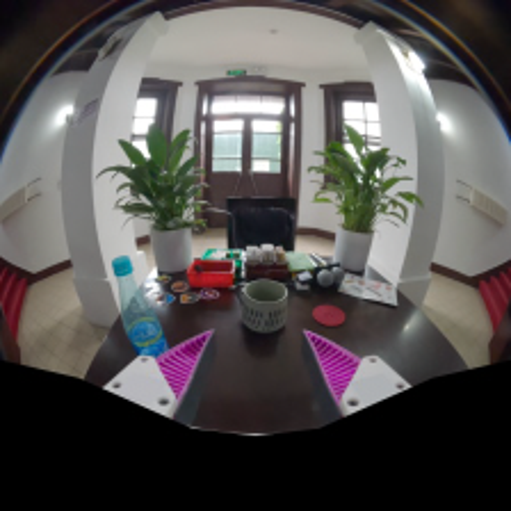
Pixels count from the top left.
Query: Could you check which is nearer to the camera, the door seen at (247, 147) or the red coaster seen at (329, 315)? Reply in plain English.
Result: It's the red coaster.
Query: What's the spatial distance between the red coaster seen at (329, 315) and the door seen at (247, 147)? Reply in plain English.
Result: Looks like 138.0 inches.
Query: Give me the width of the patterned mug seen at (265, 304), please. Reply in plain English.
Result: Around 3.8 inches across.
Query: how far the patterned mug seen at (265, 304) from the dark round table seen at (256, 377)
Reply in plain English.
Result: Best guess: 5.8 inches.
